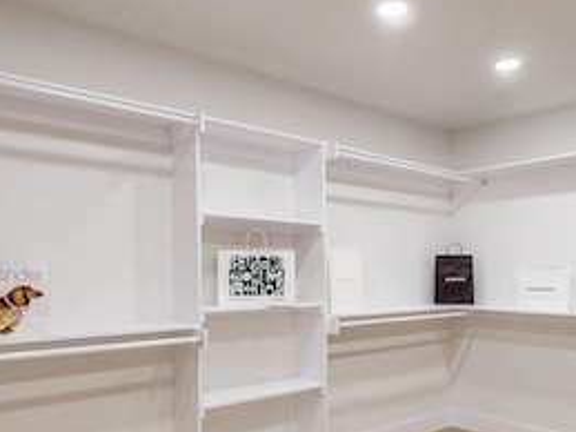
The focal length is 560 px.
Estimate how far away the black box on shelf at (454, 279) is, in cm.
413.7
